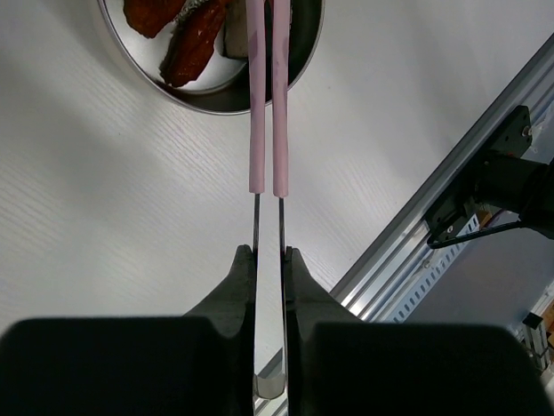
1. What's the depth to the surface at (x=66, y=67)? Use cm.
19.2
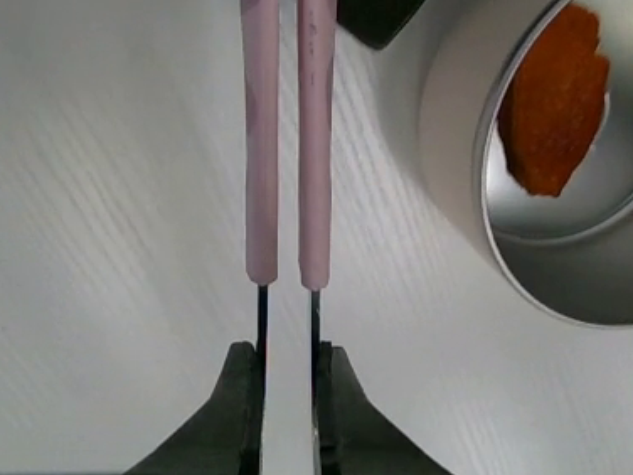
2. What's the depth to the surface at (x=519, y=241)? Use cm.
26.1
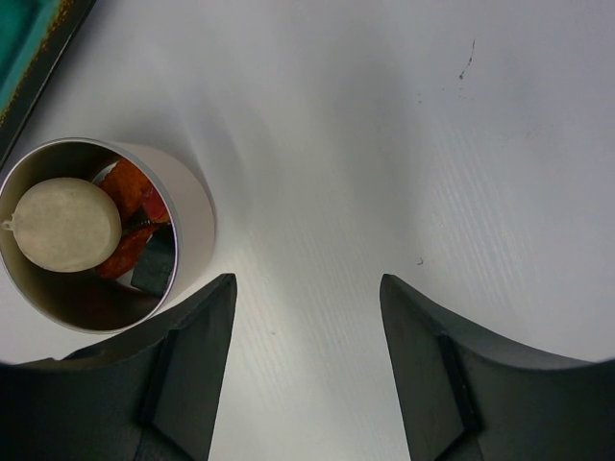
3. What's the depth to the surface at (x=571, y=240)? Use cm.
24.1
